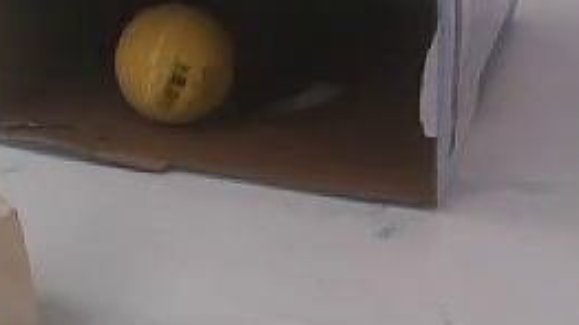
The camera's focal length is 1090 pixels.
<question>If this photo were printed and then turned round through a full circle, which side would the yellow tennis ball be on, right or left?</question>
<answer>left</answer>
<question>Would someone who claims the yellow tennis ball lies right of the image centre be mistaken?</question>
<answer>yes</answer>
